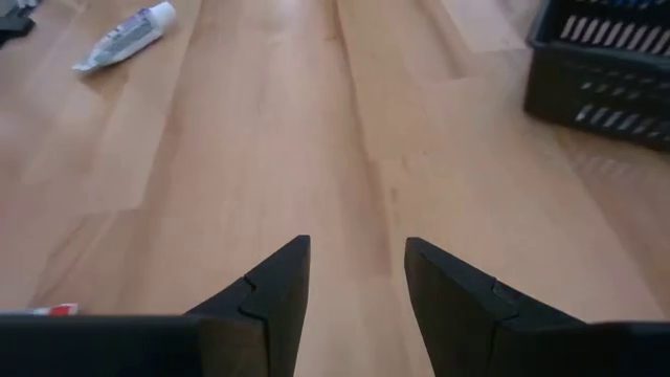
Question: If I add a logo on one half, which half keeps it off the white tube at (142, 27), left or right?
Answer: Right.

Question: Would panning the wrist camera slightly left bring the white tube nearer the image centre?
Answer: Yes.

